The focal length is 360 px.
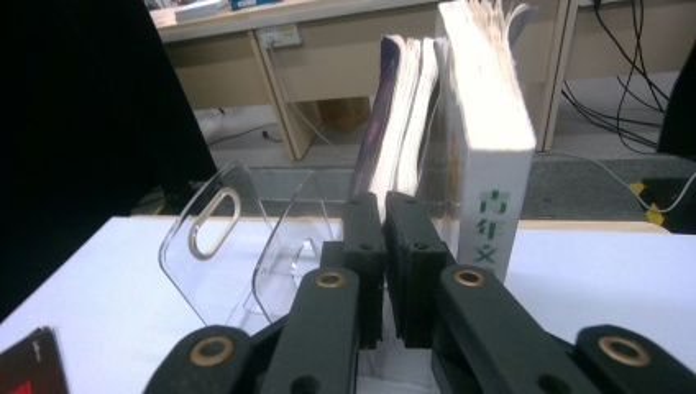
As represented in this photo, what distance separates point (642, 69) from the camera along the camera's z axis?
4.146ft

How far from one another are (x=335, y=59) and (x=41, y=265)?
52.50 inches

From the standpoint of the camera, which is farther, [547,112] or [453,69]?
[547,112]

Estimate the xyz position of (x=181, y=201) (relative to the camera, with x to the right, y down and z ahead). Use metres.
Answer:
(-0.772, 0.014, 1.653)

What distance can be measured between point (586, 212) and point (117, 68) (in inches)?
70.33

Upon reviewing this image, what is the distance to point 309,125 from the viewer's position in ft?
6.454

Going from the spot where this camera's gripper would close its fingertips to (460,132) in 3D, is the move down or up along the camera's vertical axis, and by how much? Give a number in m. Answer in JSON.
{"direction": "up", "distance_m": 0.023}

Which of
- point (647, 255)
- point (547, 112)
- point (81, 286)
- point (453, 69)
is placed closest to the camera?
point (453, 69)

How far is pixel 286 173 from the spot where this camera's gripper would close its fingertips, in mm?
277

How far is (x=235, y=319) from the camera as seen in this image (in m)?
0.377

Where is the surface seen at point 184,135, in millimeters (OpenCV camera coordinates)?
(-683, -262, 1490)

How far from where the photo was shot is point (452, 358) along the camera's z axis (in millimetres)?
72

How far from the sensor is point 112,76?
1312mm

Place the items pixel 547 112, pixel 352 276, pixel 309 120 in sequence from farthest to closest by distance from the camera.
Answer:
1. pixel 309 120
2. pixel 547 112
3. pixel 352 276

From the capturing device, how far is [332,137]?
2.037 metres

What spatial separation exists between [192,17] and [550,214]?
1.701 m

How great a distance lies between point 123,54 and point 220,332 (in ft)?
5.066

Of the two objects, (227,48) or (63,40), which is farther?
(227,48)

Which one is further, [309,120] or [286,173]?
[309,120]

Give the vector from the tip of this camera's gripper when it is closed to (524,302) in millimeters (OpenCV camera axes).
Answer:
(162, 95, 231)

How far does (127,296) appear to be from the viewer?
450 millimetres

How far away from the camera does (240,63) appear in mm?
1612

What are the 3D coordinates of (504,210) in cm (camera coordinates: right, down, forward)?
(4.8, 0.4, 10.8)

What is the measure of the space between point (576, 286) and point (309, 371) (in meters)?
0.381

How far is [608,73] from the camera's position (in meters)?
1.326

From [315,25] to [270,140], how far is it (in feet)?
2.837

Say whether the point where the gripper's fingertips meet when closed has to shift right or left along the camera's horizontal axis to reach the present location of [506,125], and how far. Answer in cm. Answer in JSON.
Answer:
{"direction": "right", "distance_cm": 3.7}
